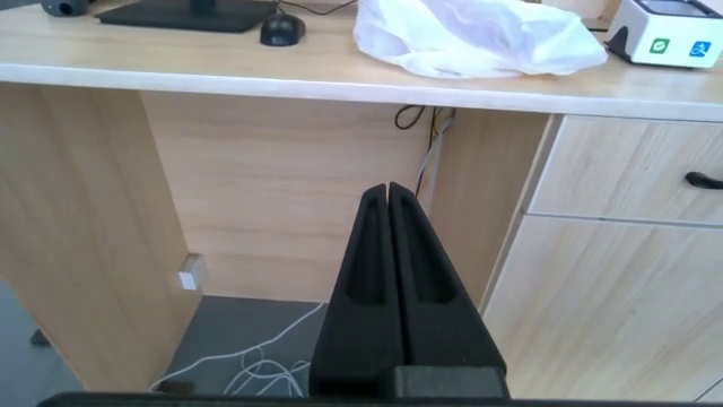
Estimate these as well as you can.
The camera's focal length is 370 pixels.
Query: distance from camera to the bag at column 475, row 41, in inches?
Result: 14.1 inches
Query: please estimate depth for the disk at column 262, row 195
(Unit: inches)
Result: I can't tell, because I don't see any disk.
Query: the depth at the surface at column 659, row 149, in inches?
Result: 16.1 inches
Query: What's the straight distance from the surface at column 636, row 228 over to the surface at column 558, row 249, in inches?
Result: 3.9 inches
